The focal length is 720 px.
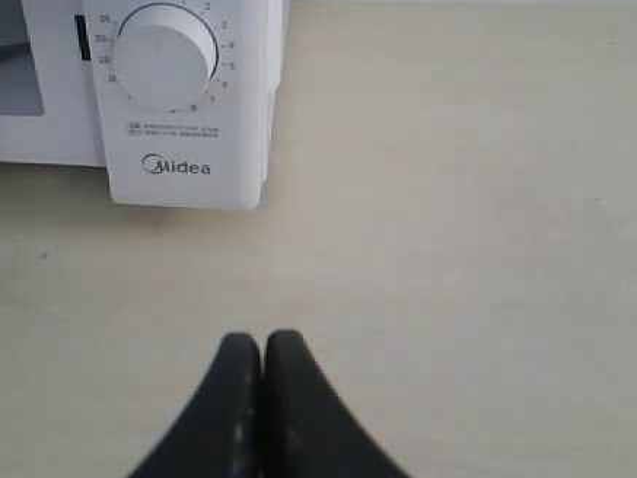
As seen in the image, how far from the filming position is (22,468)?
280 millimetres

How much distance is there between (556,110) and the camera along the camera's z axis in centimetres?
51.2

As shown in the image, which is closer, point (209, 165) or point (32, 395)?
point (32, 395)

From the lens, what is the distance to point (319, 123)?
48.4cm

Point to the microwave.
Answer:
(181, 34)

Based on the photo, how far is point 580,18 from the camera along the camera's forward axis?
0.635 metres

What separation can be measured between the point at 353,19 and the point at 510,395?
1.294ft

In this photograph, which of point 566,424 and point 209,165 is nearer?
point 566,424

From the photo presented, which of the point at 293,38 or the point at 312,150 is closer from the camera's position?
the point at 312,150

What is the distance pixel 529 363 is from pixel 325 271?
0.345ft

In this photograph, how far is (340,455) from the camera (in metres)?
0.082

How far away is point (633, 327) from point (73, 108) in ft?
0.987

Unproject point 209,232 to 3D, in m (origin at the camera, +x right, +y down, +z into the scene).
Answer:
(-0.060, -0.004, 0.392)

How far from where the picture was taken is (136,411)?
0.994 feet

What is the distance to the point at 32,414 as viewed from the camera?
0.299 m

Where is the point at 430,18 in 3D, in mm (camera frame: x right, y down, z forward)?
(97, -192, 623)

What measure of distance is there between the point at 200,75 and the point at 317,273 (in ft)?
0.398

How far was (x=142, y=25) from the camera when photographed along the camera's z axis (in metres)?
0.294
